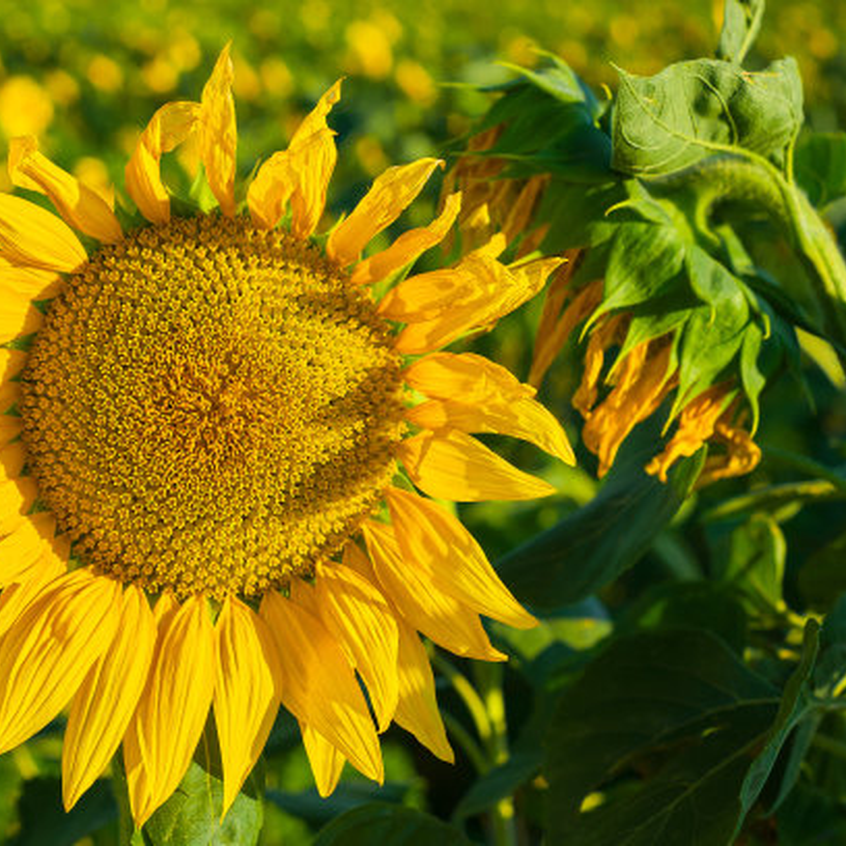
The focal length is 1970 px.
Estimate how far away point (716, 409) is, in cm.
69.5
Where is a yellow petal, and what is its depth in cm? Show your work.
Position in the image: (171, 708)
Endpoints: (139, 826), (200, 598)
Size in pixels = sqrt((200 - 139)^2 + (826 - 598)^2) = 236 px
Physical size ≈ 8.0 cm
Depth = focal length * physical size / size in pixels = 1970 * 8.0 / 236 = 66.8 cm
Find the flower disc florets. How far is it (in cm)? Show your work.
Position in the image: (212, 407)
Endpoints: (92, 565), (324, 258)
Size in pixels = sqrt((324 - 92)^2 + (565 - 258)^2) = 385 px
Physical size ≈ 13.3 cm
Depth = focal length * physical size / size in pixels = 1970 * 13.3 / 385 = 68.1 cm
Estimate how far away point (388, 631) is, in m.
0.669
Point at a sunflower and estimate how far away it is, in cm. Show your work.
Position in the image: (206, 455)
Endpoints: (156, 113), (237, 791)
Size in pixels = sqrt((237 - 156)^2 + (791 - 113)^2) = 683 px
Physical size ≈ 23.5 cm
Depth = focal length * physical size / size in pixels = 1970 * 23.5 / 683 = 67.8 cm
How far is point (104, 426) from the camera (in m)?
0.680
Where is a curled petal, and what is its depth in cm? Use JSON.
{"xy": [11, 222], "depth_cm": 67.7}
